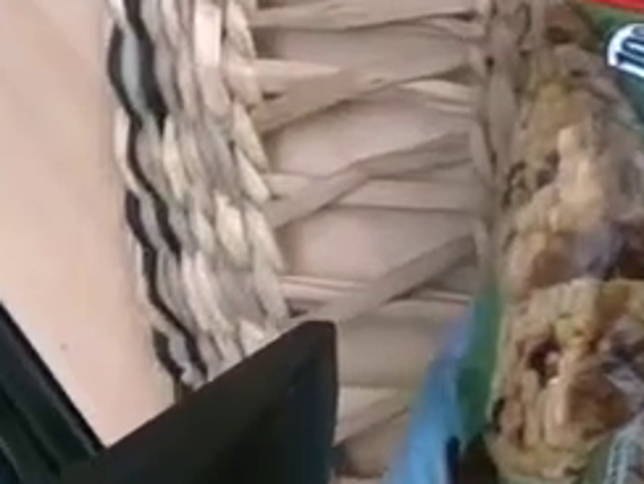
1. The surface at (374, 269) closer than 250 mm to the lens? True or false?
true
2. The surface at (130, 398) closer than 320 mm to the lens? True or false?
true
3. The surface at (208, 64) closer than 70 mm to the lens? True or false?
false
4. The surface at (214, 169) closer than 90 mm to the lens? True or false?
false
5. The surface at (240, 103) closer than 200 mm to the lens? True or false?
true
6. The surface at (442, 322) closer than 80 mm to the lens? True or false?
false
